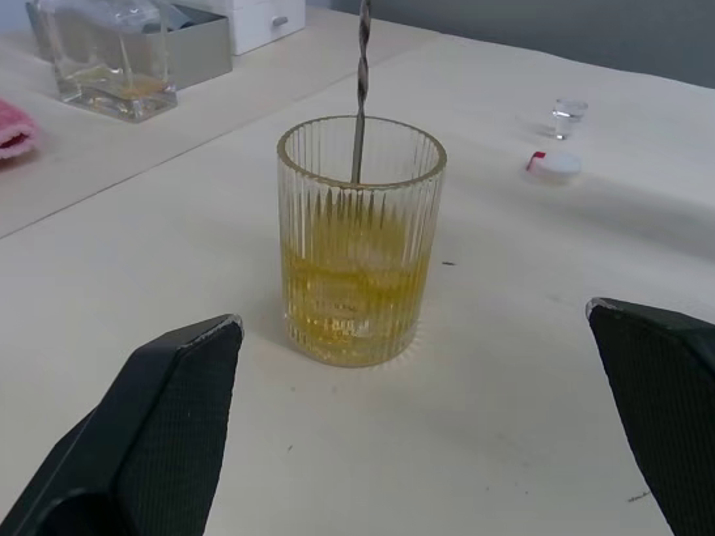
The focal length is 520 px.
| distance camera to the spot at 540,285 | 0.29 meters |
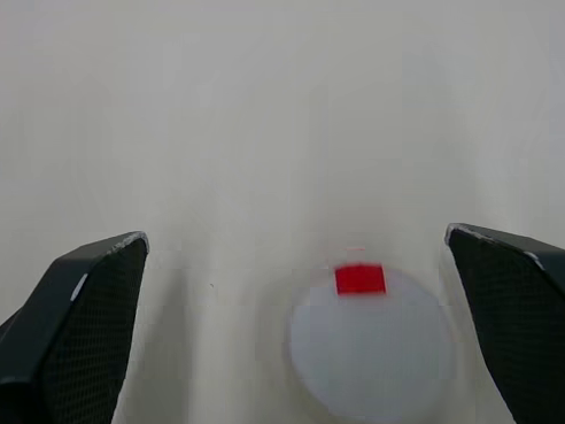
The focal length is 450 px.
| distance camera to the spot at 449,205 | 0.13 meters |
